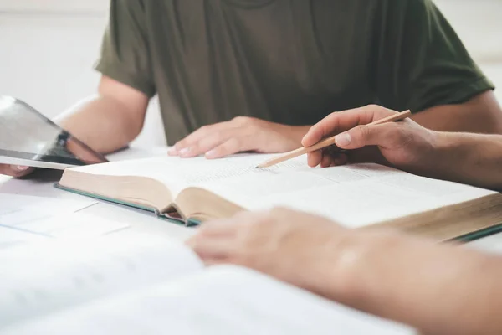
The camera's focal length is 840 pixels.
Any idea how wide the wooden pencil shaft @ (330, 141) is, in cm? Around 0.7 cm across.
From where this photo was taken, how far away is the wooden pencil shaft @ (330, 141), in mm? Roughly 794 mm from the viewpoint.
